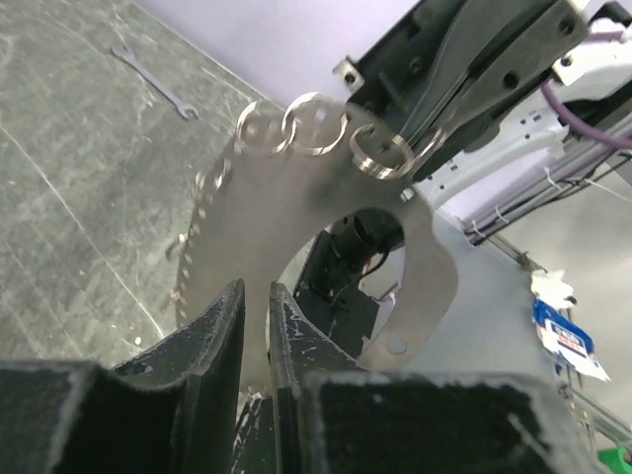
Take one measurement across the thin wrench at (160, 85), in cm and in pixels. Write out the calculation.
True span: about 17.1 cm
Endpoints: (116, 46), (196, 118)
Span in the image = sqrt((196 - 116)^2 + (118 - 46)^2) = 108 px
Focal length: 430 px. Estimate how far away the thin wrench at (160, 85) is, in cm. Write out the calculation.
Depth = focal length * true span / span in the image = 430 * 17.1 / 108 = 68.1 cm
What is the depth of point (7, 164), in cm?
47.8
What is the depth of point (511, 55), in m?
0.180
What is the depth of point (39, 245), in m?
0.446
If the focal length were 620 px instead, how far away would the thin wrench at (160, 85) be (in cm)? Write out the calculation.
Depth = focal length * true span / span in the image = 620 * 17.1 / 108 = 98.2 cm
